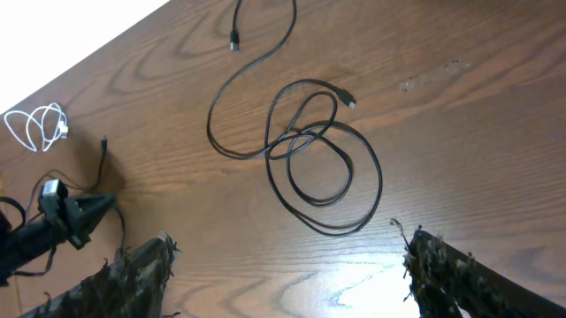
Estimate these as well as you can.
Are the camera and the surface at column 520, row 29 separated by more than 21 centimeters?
Yes
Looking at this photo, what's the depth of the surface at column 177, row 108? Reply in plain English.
I'd say 53.4 centimeters.
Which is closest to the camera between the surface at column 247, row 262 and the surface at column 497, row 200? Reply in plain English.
The surface at column 497, row 200 is the nearer one.
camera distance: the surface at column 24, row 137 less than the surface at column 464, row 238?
No
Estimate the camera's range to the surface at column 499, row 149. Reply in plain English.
Roughly 33.2 centimeters from the viewpoint.
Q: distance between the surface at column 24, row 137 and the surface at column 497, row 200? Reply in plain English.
~102.7 centimeters
